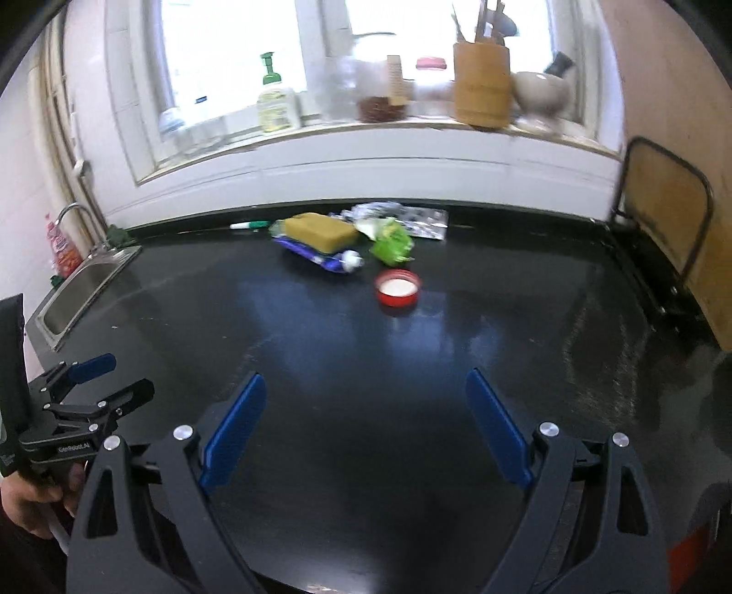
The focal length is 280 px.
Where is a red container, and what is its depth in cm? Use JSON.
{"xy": [397, 287], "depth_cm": 33.0}
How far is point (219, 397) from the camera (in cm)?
25.4
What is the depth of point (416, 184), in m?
0.435
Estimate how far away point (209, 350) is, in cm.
30.3
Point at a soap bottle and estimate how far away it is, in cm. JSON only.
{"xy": [278, 99], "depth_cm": 39.4}
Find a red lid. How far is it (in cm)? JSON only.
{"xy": [425, 62], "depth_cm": 32.3}
